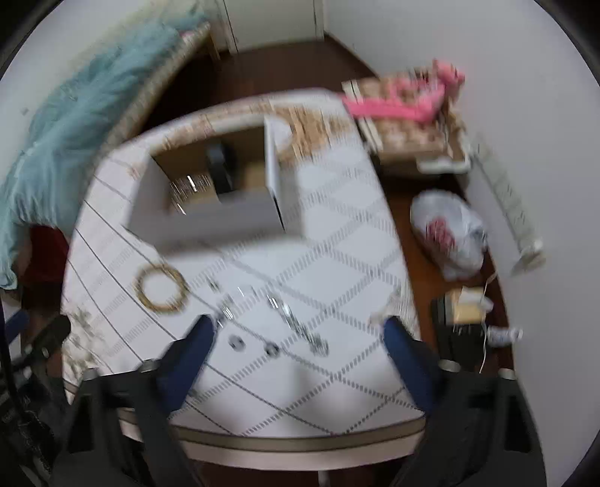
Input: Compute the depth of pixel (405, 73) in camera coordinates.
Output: Around 0.657 m
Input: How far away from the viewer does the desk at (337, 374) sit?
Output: Around 0.203 m
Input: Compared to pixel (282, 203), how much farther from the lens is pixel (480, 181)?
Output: Around 0.280 m
